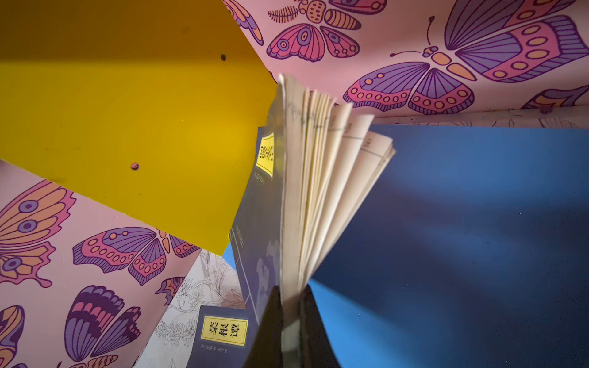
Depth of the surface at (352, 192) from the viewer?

about 3.7 inches

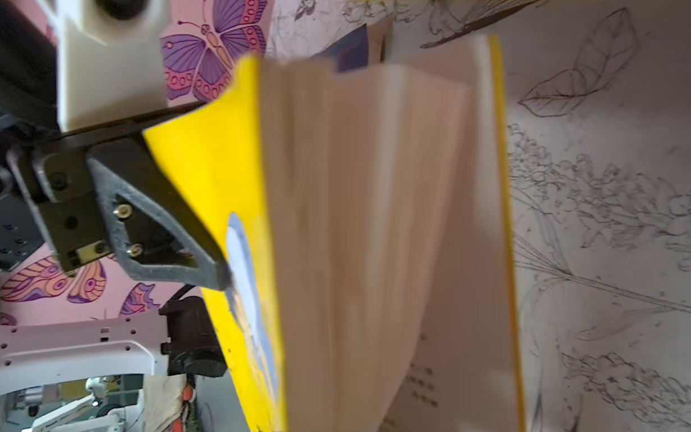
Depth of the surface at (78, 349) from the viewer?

about 15.1 inches

